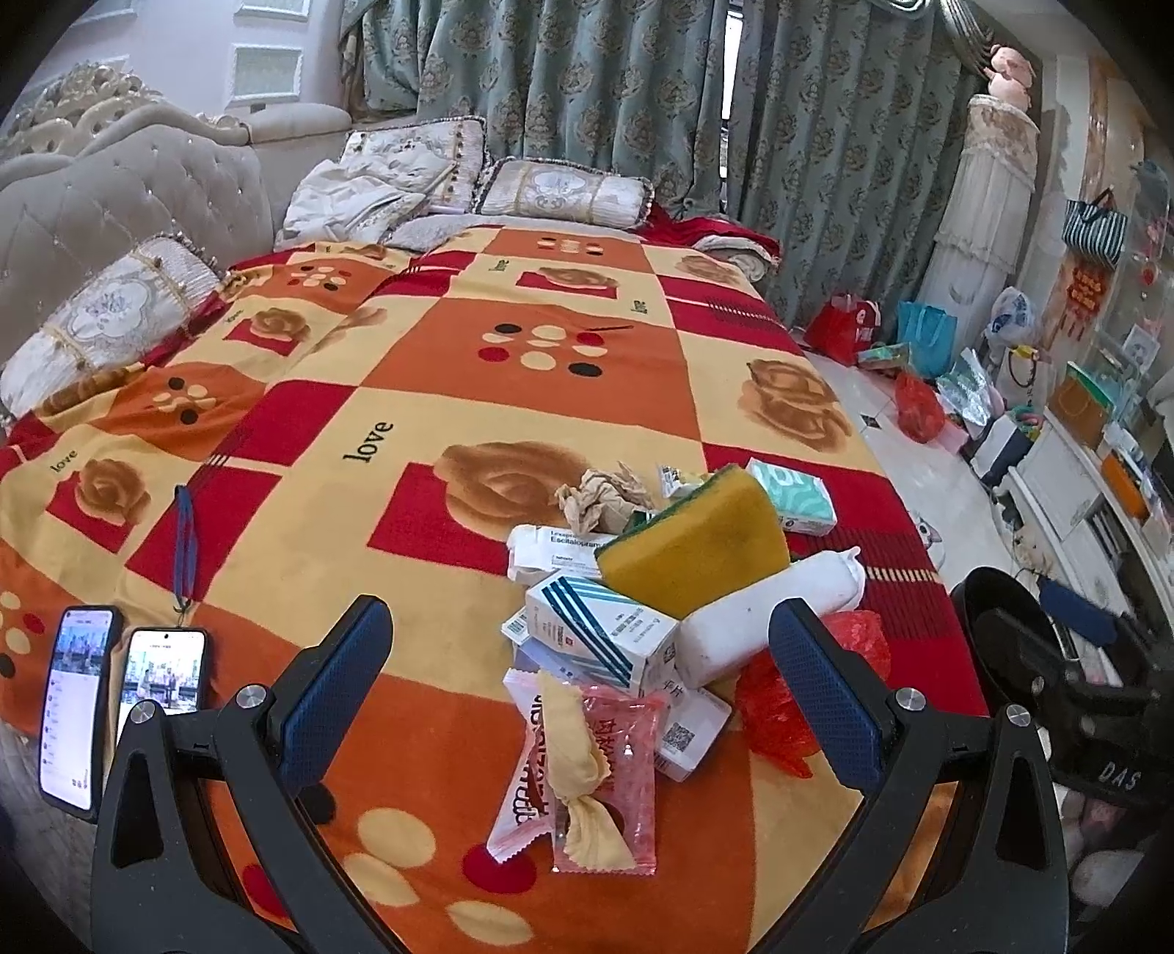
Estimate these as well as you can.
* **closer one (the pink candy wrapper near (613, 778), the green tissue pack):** the pink candy wrapper
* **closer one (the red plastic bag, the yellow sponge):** the red plastic bag
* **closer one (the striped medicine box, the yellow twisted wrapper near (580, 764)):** the yellow twisted wrapper
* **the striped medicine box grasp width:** 3.9 centimeters
